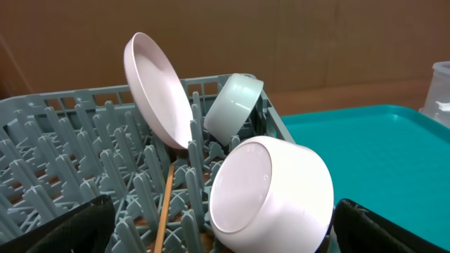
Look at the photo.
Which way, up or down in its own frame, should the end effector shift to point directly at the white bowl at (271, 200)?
down
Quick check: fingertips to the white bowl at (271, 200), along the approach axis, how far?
around 4.9 cm
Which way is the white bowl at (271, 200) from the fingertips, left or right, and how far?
right 3.2 cm
